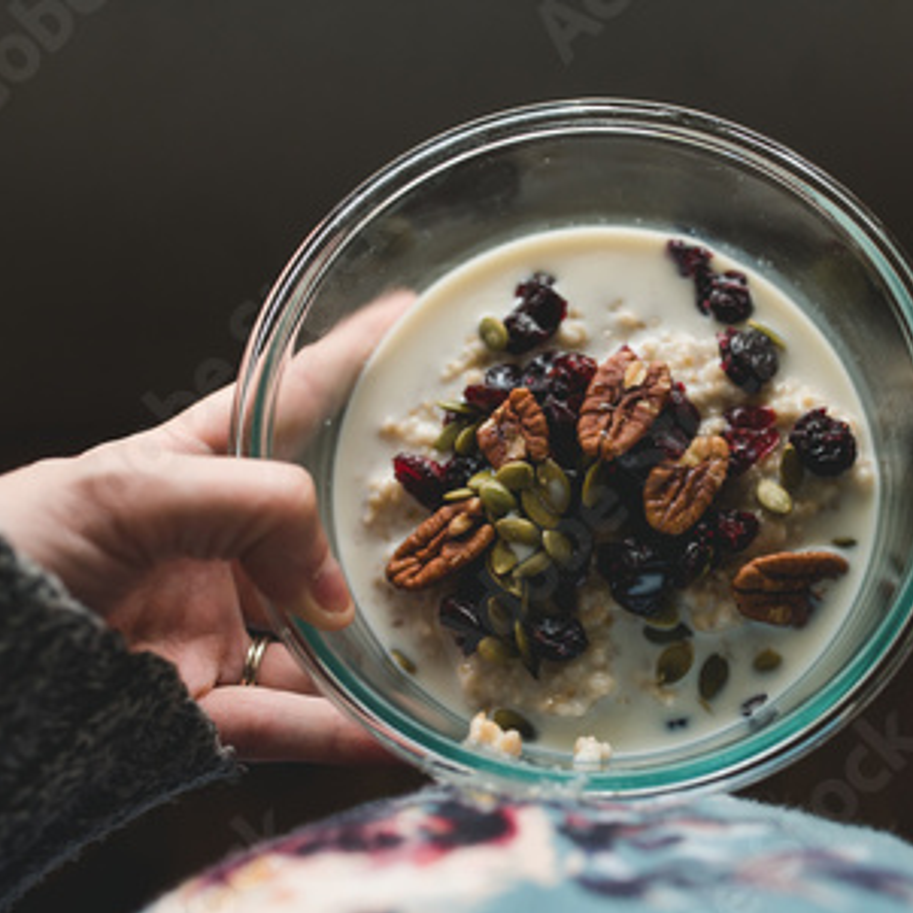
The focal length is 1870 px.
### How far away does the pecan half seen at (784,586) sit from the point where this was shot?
Approximately 42.1 cm.

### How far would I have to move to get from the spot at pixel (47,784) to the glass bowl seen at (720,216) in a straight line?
Approximately 20.1 cm.

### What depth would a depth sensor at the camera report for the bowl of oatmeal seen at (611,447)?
Approximately 41.4 cm.

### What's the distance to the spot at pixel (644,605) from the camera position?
Approximately 41.6 cm.

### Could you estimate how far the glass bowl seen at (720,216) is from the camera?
Approximately 44.9 cm.

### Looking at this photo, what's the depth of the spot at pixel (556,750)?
Approximately 42.5 cm.

